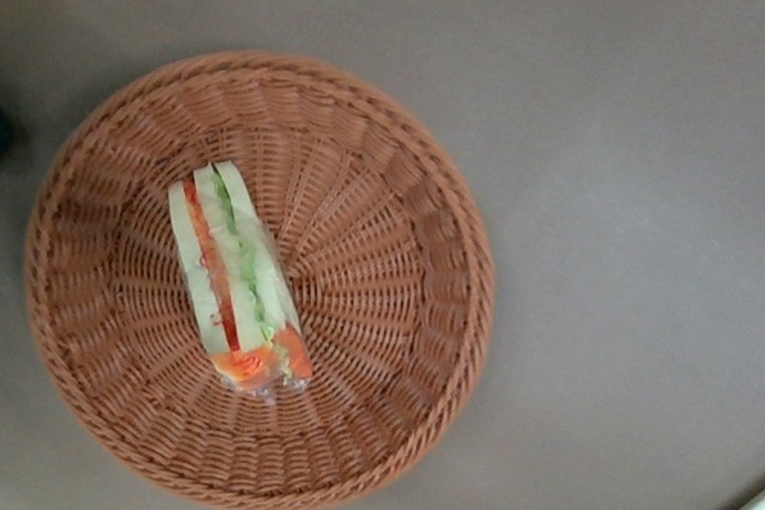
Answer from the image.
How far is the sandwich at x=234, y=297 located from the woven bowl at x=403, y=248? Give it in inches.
4.8 in
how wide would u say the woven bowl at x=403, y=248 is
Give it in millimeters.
291 mm
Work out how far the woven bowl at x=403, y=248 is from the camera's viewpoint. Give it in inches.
15.6 in
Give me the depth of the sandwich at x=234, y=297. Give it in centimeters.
34.5 cm
